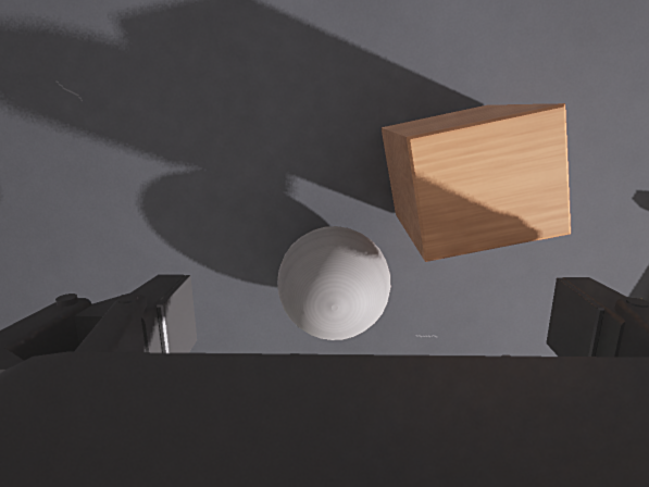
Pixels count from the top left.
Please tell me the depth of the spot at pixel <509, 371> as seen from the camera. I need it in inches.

Around 2.3 inches

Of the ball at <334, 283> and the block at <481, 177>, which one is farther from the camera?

The ball

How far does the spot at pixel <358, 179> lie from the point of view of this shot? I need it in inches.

Around 6.7 inches

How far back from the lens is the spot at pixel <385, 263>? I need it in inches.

Around 6.0 inches

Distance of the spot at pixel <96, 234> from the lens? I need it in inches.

Around 7.0 inches

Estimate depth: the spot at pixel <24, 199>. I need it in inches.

Around 6.8 inches

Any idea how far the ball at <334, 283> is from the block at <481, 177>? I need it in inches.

Around 2.2 inches

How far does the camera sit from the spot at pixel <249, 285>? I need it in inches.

Around 7.3 inches

